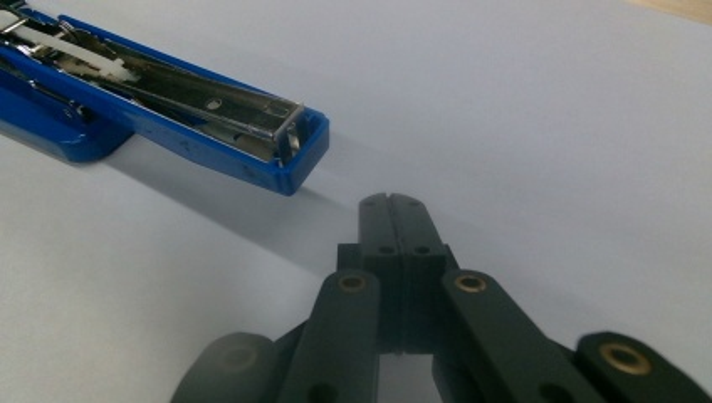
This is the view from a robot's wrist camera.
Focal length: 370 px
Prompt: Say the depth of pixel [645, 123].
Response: Maybe 15.5 cm.

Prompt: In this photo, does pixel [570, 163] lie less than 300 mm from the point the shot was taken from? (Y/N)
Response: Y

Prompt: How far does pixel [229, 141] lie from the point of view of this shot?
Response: That's 9.9 cm.

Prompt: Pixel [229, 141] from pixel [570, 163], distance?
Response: It comes to 12.6 cm.

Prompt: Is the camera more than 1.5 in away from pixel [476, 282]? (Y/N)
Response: Y

